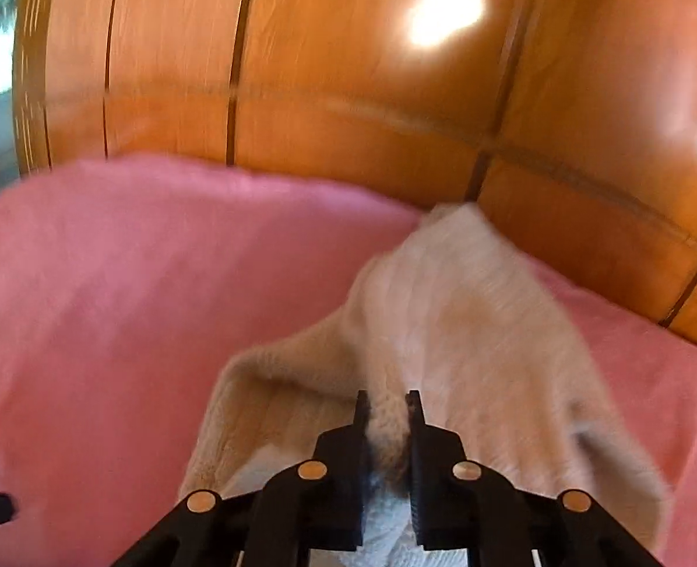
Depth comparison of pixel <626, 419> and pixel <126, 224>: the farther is pixel <126, 224>.
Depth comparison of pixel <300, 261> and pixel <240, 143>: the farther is pixel <240, 143>.
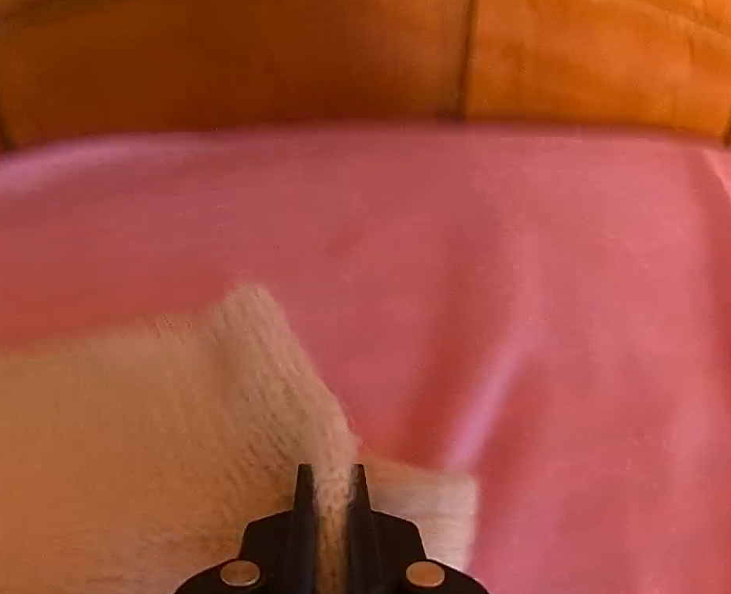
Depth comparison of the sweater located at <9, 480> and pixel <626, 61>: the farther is pixel <626, 61>.
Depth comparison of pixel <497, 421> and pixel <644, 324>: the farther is pixel <644, 324>.
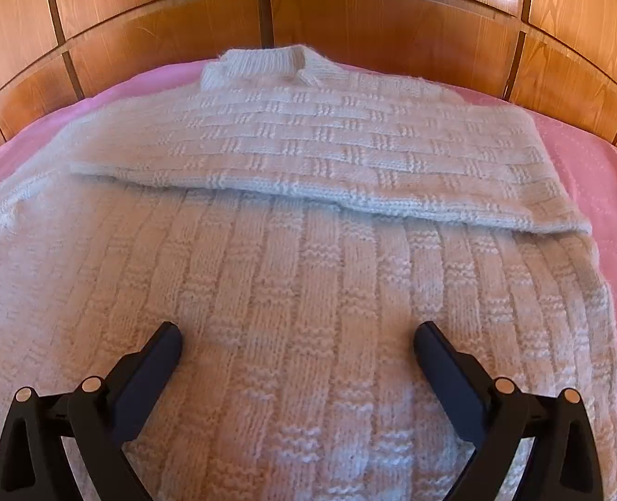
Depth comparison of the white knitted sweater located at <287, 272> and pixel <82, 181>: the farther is pixel <82, 181>.
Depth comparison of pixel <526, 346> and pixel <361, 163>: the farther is pixel <361, 163>.
